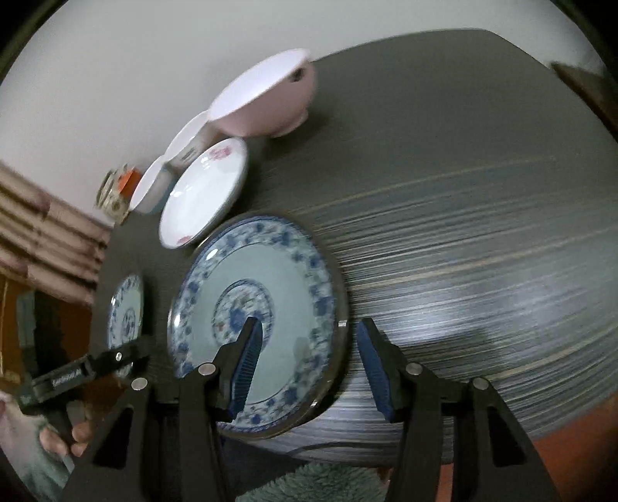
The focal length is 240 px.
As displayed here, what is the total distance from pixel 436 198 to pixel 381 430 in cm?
17.1

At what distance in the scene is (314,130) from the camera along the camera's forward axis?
252mm

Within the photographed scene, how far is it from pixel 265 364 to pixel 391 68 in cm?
39.3

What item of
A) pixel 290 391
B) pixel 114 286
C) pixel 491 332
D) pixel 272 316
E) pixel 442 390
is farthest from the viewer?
pixel 114 286

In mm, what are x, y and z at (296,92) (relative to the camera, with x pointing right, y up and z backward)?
(-14, 175, -200)

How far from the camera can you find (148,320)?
287 millimetres

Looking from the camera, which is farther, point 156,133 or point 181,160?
point 156,133

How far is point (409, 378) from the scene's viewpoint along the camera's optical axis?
0.070 m

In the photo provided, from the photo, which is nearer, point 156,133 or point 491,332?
point 491,332

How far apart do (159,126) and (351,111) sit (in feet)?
1.681

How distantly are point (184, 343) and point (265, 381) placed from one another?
4.17 inches

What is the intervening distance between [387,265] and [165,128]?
62.2cm

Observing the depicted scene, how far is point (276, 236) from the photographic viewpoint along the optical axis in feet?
0.640

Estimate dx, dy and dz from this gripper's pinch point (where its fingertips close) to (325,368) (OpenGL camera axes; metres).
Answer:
(0.009, -0.027, -0.004)

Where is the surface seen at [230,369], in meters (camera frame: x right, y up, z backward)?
(-0.029, -0.038, -0.077)

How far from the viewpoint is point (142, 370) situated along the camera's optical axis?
256 millimetres

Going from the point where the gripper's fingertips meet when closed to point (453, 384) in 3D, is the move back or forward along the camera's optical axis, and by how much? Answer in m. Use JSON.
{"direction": "back", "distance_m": 0.062}

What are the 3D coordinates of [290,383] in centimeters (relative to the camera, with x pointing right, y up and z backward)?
(-1.3, -8.3, -14.9)

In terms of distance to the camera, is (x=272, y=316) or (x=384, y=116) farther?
(x=384, y=116)

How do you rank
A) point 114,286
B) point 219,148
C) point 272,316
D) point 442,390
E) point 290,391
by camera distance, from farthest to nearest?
1. point 114,286
2. point 219,148
3. point 272,316
4. point 290,391
5. point 442,390

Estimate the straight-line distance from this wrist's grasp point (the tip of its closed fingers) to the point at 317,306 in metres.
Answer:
0.031

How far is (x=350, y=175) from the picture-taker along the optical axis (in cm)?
20.4

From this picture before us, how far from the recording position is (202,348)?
0.201 meters

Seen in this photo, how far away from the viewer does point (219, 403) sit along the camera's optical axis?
0.211ft

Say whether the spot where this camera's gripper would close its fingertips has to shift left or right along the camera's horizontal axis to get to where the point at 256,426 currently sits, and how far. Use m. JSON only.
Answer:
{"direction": "left", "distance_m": 0.039}

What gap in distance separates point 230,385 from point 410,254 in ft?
0.455

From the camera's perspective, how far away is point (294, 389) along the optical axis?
0.471ft
